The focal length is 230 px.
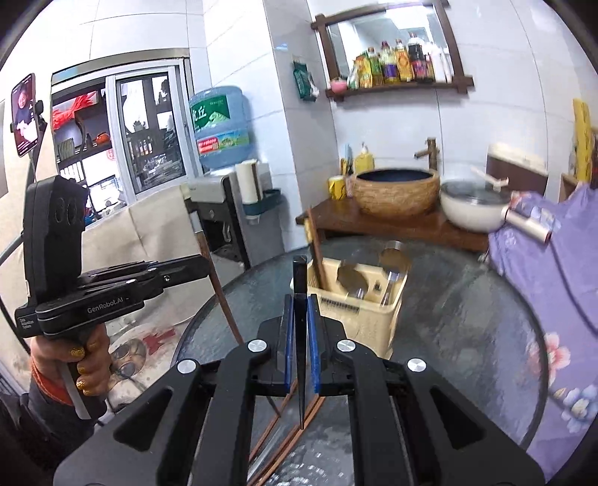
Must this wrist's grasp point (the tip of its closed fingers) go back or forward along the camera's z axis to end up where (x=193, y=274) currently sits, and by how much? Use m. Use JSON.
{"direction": "forward", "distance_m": 0.037}

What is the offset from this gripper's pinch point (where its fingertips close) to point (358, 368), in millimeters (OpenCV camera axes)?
(19, 6, -62)

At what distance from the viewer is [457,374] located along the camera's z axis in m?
0.252

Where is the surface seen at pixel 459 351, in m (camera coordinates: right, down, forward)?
(0.273, 0.186, 0.287)

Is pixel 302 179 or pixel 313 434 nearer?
pixel 313 434

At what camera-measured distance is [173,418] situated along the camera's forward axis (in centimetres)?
4.2

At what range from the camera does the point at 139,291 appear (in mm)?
116

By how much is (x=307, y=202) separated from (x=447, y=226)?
2.103ft

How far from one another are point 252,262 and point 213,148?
0.563 meters

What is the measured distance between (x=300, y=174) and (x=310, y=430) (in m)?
0.968

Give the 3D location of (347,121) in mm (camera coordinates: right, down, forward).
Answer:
(264, -655, 1121)

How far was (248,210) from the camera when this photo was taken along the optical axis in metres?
0.950

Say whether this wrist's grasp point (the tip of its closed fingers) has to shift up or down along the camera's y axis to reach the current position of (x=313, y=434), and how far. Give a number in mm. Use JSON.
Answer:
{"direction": "down", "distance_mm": 226}

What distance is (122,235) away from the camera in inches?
32.99

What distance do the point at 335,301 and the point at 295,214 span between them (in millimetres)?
867

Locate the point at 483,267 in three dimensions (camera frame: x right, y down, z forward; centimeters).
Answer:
(48.0, 6.9, 45.4)

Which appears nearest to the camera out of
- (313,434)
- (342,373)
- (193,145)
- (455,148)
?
(342,373)

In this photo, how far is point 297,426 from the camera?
243mm

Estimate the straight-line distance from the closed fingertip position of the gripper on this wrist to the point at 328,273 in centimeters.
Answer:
22.3

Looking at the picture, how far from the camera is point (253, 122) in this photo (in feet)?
3.273

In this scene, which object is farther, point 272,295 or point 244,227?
point 244,227

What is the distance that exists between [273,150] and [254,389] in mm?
1066

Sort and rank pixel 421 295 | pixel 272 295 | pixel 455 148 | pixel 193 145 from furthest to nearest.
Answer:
pixel 193 145 > pixel 455 148 > pixel 272 295 > pixel 421 295

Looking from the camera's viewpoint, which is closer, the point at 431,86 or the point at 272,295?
the point at 272,295

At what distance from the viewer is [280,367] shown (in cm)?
7.1

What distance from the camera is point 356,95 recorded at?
3.335 feet

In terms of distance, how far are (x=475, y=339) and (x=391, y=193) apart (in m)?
0.563
